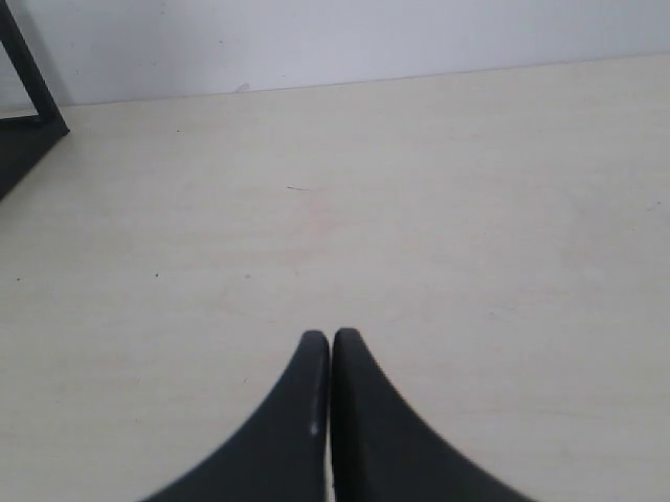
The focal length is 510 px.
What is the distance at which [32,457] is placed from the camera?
0.292 meters

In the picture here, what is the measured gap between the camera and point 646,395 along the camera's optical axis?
26.8 cm

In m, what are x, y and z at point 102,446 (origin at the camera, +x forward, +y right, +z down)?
(0.292, -0.129, 0.122)

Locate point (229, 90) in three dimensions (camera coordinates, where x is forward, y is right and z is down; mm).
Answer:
(679, -136, -182)

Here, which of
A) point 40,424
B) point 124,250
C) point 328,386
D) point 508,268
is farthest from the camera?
point 124,250

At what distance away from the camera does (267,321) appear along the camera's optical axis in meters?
0.347

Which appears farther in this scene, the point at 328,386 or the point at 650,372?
the point at 650,372

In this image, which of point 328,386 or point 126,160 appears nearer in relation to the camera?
point 328,386

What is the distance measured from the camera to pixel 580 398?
27.2 centimetres

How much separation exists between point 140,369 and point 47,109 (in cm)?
43.8

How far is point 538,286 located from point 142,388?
0.848ft

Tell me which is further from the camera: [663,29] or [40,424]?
[663,29]

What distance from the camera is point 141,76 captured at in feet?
2.243

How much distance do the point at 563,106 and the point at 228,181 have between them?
0.342 meters

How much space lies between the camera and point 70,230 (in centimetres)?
47.2

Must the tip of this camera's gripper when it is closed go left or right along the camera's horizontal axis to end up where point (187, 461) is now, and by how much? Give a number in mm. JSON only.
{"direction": "left", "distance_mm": 77}

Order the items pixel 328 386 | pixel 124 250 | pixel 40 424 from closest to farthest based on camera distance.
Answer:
pixel 328 386, pixel 40 424, pixel 124 250

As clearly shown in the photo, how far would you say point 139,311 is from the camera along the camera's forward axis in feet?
1.228

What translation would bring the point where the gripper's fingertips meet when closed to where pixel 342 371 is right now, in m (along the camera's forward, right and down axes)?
(-0.026, 0.002, -0.006)

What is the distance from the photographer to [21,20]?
0.656m

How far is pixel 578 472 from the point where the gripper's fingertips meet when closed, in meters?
0.188

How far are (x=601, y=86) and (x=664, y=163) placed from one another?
155 millimetres

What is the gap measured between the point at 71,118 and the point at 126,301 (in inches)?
16.16

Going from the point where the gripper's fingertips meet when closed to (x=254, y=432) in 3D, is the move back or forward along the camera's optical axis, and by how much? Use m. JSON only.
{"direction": "back", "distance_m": 0.045}

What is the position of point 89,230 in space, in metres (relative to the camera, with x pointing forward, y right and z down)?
(0.467, -0.219, 0.002)

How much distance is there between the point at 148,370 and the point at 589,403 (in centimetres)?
25.7

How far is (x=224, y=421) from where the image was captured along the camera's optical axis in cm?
29.2
